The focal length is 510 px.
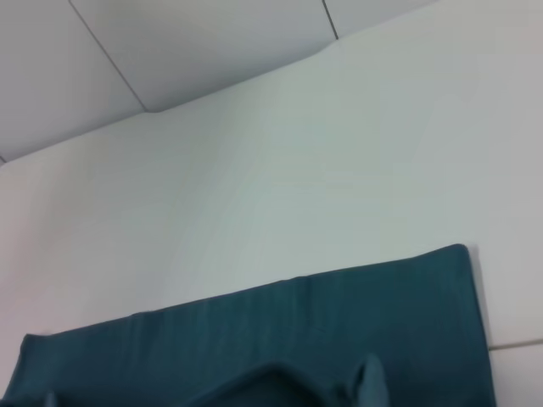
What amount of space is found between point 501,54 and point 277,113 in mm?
311

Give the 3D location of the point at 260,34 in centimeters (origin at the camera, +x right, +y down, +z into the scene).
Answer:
(-2.8, -29.1, 87.5)

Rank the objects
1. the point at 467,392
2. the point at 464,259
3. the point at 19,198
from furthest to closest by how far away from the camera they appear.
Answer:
the point at 19,198
the point at 464,259
the point at 467,392

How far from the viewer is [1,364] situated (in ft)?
2.105

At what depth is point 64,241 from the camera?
0.790 meters

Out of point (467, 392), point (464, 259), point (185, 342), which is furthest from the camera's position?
point (185, 342)

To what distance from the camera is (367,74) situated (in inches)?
29.22

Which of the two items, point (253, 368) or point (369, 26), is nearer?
point (253, 368)

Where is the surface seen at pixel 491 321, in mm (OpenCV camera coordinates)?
(166, 89, 400)

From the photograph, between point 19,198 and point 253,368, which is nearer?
point 253,368

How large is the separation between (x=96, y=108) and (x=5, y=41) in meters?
0.192

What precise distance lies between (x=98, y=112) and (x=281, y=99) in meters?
0.426

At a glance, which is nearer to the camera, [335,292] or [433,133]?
[335,292]

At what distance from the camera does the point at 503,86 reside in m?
0.590

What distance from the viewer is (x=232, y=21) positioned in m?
0.866

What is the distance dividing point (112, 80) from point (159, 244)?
0.448 metres

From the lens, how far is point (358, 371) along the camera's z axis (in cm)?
41.4

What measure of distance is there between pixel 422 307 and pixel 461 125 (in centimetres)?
24.0

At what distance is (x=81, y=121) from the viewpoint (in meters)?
1.051

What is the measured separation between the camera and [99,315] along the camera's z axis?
62.0 centimetres

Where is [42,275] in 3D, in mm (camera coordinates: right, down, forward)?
(-336, 101, 745)

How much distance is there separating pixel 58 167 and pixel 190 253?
507 mm

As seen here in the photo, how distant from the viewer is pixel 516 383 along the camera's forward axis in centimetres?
35.9
